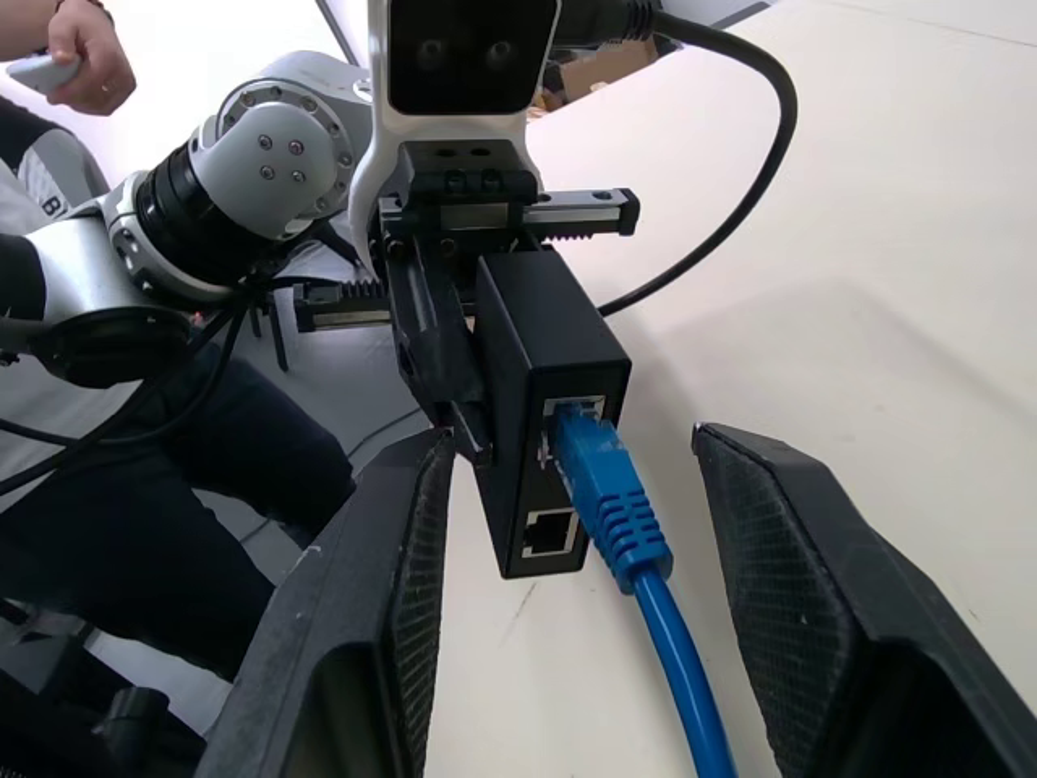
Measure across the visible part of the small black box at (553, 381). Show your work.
True size ~ 7.2 cm
Opposite edges: (552, 250), (555, 571)
Size in pixels = sqrt((555 - 552)**2 + (571 - 250)**2) = 321 px
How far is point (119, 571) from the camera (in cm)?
60.2
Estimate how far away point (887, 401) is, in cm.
23.1
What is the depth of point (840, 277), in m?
0.286
